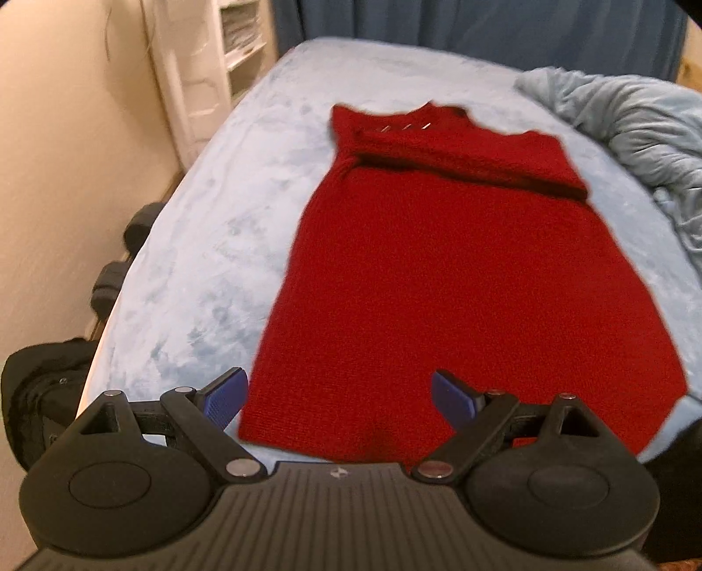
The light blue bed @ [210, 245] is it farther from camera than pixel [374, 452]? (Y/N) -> Y
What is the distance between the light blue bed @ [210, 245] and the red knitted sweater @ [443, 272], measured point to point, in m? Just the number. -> 0.250
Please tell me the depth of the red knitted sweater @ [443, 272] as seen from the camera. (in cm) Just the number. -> 30.9
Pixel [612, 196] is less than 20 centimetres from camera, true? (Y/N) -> N
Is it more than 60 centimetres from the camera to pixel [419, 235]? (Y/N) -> N
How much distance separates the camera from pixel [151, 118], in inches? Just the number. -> 34.0
